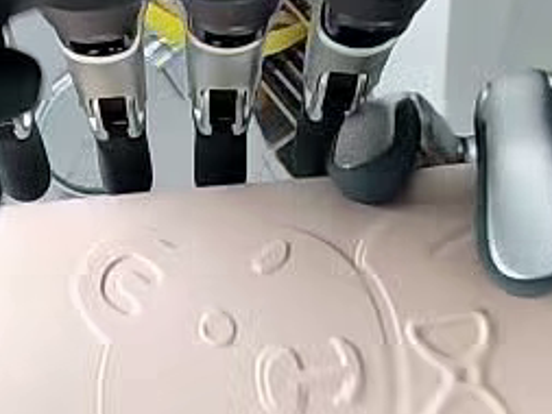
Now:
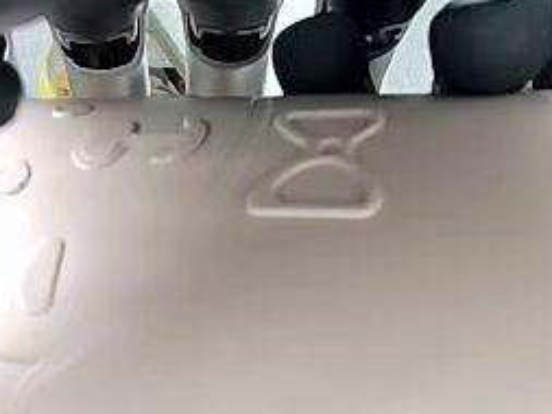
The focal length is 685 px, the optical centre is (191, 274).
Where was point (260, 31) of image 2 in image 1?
on the gripper
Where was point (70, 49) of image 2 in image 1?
on the gripper
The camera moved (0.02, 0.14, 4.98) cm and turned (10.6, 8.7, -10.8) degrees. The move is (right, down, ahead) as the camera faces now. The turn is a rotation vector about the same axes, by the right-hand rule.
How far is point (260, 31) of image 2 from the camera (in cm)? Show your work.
In image 1: it moves with the camera, so can't triangulate
Estimated depth ≈ 12.2 cm
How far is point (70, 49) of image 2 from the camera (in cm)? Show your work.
In image 1: it moves with the camera, so can't triangulate
Estimated depth ≈ 13.5 cm
